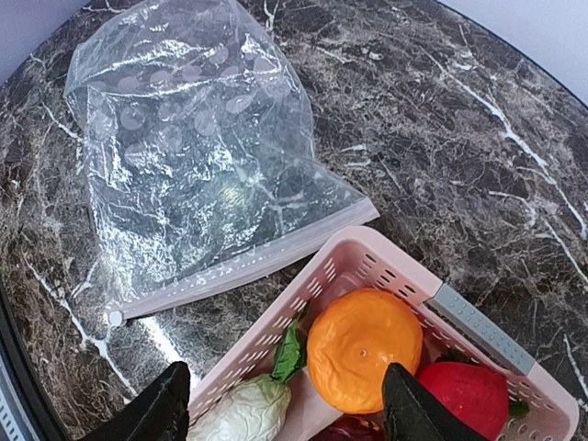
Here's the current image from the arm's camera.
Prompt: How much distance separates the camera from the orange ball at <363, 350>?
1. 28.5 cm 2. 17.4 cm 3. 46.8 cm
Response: 2

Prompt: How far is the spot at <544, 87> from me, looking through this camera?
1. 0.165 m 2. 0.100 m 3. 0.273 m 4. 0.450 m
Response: 3

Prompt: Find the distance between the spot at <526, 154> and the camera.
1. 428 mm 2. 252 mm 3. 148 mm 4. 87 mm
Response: 2

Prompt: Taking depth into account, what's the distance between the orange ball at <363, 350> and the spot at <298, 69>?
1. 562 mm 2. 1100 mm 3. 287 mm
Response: 3

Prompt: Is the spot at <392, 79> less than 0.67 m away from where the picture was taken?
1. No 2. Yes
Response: 2

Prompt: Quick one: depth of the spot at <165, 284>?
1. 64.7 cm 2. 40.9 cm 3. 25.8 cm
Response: 3

